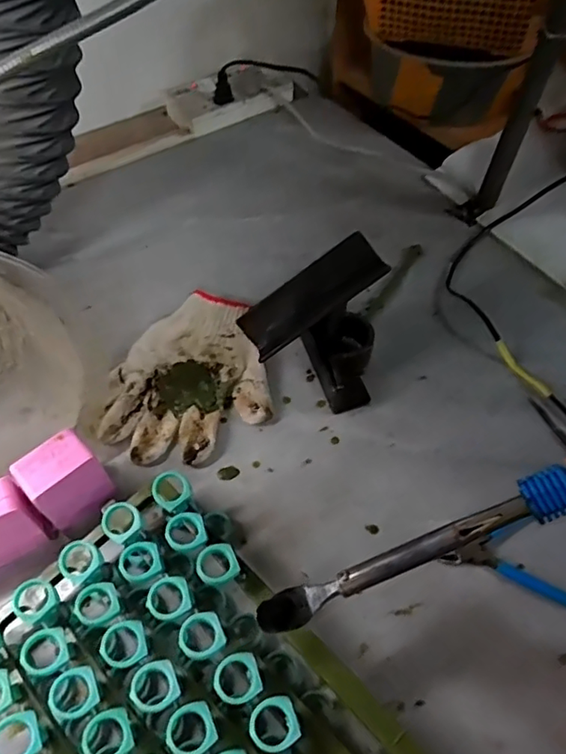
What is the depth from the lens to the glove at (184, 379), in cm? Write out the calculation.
Edges: (101, 417), (272, 416)
Real span across the view ≈ 16.3 cm
Span in pixels = √((272 − 101)² + (417 − 416)²) = 171 px
Focal length ≈ 560 px
Distance = focal length × real span ÷ span in pixels = 560 × 16.3 ÷ 171 = 53.4 cm
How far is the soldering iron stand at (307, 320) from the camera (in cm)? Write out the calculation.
Edges: (258, 361), (389, 267)
Real span across the view ≈ 14.5 cm
Span in pixels = √((389 − 258)² + (361 − 267)²) = 161 px
Distance = focal length × real span ÷ span in pixels = 560 × 14.5 ÷ 161 = 50.4 cm
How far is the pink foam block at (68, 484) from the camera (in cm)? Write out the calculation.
Edges: (35, 449), (94, 525)
Real span across the view ≈ 7.6 cm
Span in pixels = √((94 − 35)² + (525 − 449)²) = 96 px
Distance = focal length × real span ÷ span in pixels = 560 × 7.6 ÷ 96 = 44.3 cm
